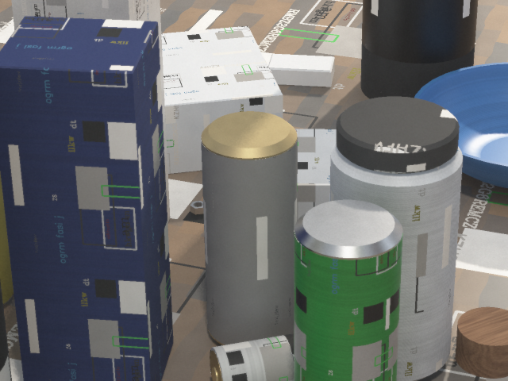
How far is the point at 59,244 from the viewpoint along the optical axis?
756 mm

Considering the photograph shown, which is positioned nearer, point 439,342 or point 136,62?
point 136,62

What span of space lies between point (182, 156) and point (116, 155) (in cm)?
30.7

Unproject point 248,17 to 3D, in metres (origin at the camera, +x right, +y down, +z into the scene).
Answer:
(-0.005, -0.153, 1.289)

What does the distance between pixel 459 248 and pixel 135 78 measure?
12.49 inches

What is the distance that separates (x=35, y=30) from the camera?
748 mm

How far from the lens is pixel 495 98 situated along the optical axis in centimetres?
109.5

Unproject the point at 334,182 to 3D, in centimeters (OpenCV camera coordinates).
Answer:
(4.3, -0.4, 77.7)

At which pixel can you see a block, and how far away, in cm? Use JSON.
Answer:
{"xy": [302, 70], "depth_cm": 115.5}

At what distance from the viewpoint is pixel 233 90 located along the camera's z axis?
3.381ft

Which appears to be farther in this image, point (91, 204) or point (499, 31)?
point (499, 31)

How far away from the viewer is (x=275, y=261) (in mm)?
816

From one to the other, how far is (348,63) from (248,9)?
0.145 metres

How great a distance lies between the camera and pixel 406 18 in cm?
108.6

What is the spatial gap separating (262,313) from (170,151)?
0.230 metres

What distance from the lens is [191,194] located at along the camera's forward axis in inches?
39.85

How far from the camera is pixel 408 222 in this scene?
760 mm

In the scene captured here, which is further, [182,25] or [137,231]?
[182,25]
